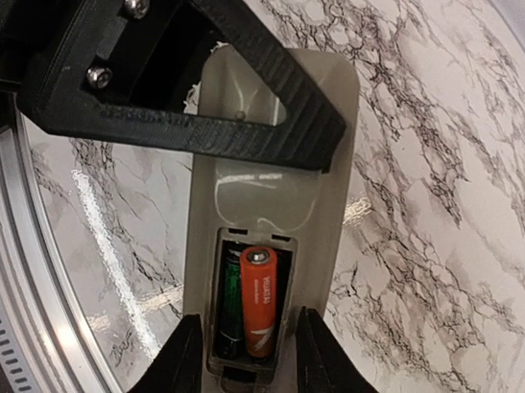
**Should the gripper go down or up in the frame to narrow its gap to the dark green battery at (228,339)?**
down

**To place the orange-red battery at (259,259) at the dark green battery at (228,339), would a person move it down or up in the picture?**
down

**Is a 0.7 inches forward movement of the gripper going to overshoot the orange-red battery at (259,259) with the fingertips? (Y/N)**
Y

